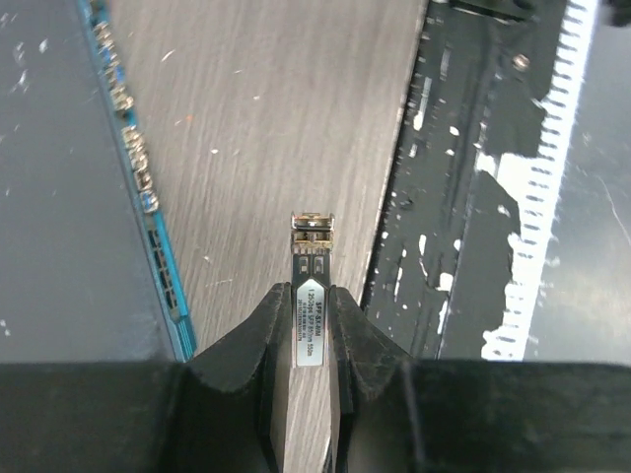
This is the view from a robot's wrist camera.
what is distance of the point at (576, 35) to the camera approximately 12.9 inches
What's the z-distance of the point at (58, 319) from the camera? approximately 10.1 inches
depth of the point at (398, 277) approximately 12.5 inches
